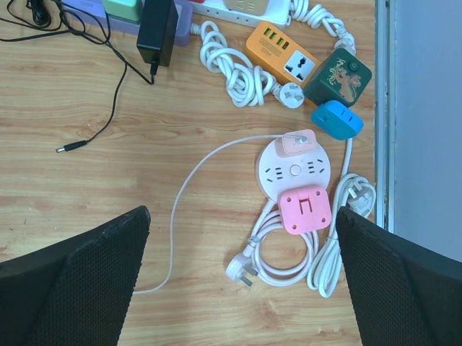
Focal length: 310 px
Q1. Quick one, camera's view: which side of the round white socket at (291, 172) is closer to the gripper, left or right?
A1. left

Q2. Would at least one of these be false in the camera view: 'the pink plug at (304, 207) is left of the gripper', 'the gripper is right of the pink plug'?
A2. yes

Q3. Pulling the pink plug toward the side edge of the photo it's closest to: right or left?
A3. right

